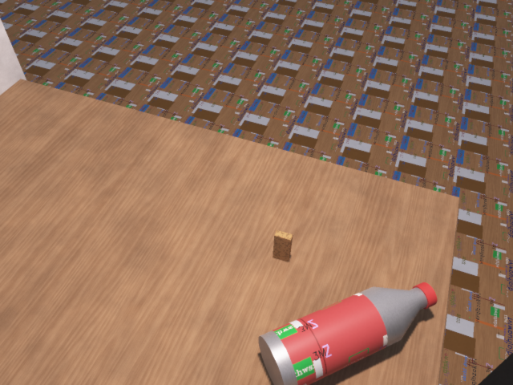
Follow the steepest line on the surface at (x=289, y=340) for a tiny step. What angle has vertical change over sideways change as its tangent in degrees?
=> 10°
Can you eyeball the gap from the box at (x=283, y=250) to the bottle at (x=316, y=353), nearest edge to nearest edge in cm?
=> 9.7 centimetres
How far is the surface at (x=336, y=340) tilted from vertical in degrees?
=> 65°
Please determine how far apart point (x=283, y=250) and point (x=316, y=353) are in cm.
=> 16.5 centimetres
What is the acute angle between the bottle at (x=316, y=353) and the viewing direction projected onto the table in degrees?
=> 64°
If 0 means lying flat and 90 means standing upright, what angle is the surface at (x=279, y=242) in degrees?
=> 90°
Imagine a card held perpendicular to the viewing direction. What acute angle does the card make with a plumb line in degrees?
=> 48°
